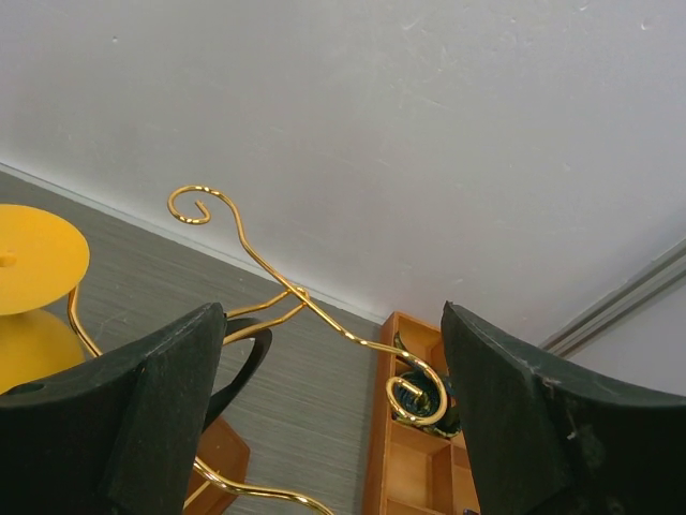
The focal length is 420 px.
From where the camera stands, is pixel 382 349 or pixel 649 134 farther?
pixel 382 349

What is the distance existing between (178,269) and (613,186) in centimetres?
54.9

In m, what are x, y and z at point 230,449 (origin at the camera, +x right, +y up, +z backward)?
(-0.111, -0.196, -0.439)

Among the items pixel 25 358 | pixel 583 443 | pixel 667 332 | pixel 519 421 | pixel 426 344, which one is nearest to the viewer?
pixel 583 443

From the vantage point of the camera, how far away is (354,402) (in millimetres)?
546

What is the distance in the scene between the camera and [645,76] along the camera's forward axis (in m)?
0.397

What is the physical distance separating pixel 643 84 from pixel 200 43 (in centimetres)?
44.6

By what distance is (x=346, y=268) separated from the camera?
2.058ft

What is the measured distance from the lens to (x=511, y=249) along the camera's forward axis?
1.823ft

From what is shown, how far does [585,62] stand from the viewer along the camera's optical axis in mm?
398

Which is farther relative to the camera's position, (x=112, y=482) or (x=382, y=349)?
(x=382, y=349)

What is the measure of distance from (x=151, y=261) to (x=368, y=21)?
1.302 feet

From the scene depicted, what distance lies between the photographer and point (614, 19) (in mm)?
372

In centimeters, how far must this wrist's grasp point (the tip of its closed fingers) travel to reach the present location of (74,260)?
16.2

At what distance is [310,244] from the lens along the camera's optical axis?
23.85 inches

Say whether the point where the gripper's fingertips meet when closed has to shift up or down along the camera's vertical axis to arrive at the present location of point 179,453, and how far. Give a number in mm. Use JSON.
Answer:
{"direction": "down", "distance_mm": 33}

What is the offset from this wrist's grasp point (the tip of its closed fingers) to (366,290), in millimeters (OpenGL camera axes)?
(47, -25, -501)

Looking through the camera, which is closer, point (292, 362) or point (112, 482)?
point (112, 482)

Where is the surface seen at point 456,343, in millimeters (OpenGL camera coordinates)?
(38, -26, -133)

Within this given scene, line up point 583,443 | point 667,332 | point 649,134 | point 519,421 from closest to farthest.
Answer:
point 583,443 < point 519,421 < point 649,134 < point 667,332

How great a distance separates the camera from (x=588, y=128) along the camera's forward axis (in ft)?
1.434

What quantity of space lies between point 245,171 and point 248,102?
0.299ft

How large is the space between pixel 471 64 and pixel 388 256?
26.9 centimetres

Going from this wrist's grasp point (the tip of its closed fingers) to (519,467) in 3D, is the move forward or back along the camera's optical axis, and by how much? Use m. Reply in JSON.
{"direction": "back", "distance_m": 0.062}

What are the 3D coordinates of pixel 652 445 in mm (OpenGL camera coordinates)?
(39, -23, -52)

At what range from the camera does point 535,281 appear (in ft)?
1.922

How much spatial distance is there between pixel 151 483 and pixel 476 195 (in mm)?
487
